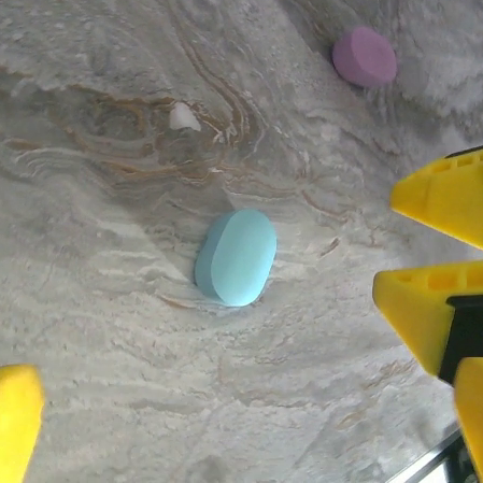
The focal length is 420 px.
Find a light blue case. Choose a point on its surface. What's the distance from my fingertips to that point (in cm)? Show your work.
Where the fingertips would meet: pixel (245, 384), depth ≈ 9.3 cm
Light blue case: pixel (236, 257), depth ≈ 24.7 cm
Forward = object depth − fingertip depth = 24.7 − 9.3 = 15.4 cm
Right of the fingertips ≈ -0.3 cm
Down from the fingertips ≈ -1.6 cm
Straight-line distance = √(forward² + right² + down²) = √(15.4² + (-0.3)² + (-1.6)²) = 15.5 cm
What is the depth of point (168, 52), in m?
0.26
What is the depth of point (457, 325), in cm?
13.9
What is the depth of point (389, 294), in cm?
16.3
